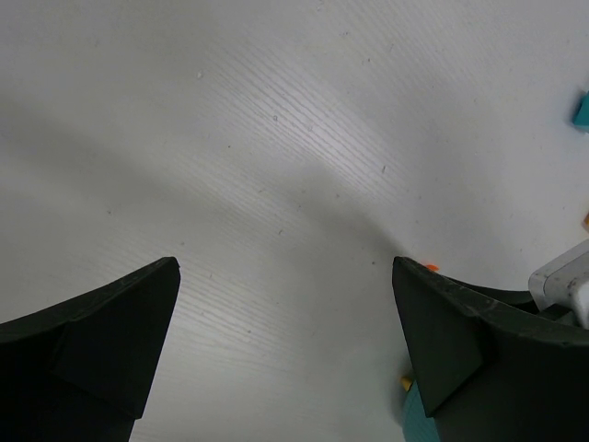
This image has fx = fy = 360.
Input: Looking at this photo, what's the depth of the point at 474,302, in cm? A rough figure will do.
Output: 9
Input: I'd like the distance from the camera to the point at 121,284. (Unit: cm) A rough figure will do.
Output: 11
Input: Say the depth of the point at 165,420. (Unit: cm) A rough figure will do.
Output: 25
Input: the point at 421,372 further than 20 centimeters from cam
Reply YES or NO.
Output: NO.
